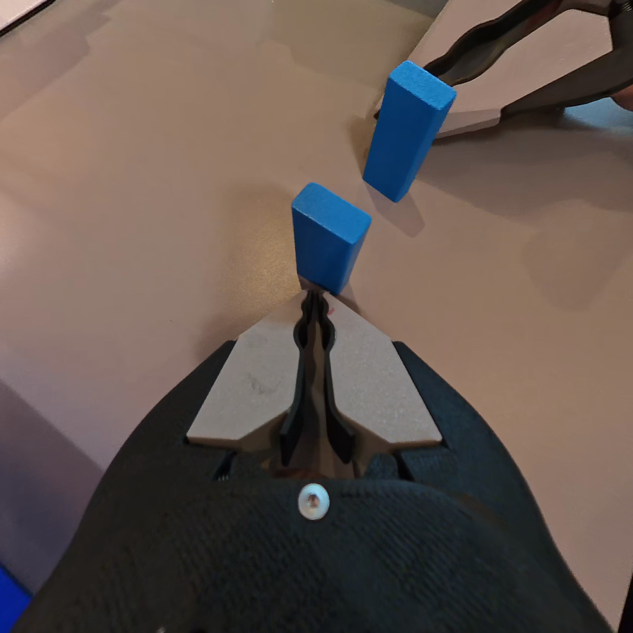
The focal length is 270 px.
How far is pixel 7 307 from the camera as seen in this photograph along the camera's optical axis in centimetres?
14.8

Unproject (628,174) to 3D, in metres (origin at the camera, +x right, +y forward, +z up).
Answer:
(0.217, 0.185, 0.099)

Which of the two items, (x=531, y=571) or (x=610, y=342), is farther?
(x=610, y=342)

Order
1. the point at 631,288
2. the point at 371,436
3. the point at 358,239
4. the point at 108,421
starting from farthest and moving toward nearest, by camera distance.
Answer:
the point at 631,288
the point at 108,421
the point at 358,239
the point at 371,436

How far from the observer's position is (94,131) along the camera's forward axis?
7.07 inches

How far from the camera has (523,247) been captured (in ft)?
0.553

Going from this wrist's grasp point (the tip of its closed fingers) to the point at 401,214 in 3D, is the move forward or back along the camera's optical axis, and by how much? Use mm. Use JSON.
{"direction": "forward", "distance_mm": 19}

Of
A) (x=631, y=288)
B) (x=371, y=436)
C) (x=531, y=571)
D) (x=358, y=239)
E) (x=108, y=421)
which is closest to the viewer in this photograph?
(x=531, y=571)

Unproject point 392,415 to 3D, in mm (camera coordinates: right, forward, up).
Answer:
(20, 70, -26)

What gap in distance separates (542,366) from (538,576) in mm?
141

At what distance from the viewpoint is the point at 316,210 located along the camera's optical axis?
10.1 cm

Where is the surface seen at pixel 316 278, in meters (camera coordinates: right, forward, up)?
(0.000, 0.148, 0.021)

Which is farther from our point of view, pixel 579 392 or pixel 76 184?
pixel 76 184

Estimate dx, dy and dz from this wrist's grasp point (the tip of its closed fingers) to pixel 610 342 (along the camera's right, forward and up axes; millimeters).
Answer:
(171, 2, -29)

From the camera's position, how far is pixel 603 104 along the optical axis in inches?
7.91

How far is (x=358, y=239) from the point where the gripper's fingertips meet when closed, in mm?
57

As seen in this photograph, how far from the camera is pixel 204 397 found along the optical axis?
0.075 m

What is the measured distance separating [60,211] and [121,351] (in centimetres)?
10.0

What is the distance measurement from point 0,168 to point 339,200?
8.92 inches

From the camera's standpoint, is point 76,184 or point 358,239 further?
point 76,184

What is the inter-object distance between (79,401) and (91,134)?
6.87 inches

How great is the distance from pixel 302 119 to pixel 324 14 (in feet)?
0.363

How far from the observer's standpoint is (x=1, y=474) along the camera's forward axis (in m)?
0.128

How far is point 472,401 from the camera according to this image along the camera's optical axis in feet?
0.472

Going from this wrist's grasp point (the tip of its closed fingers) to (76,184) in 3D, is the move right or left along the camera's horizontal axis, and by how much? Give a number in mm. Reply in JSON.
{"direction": "left", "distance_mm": 152}

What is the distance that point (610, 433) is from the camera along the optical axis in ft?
0.464
